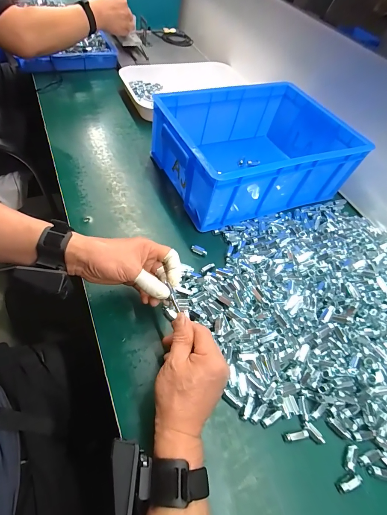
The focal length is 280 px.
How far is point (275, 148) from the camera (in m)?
0.51
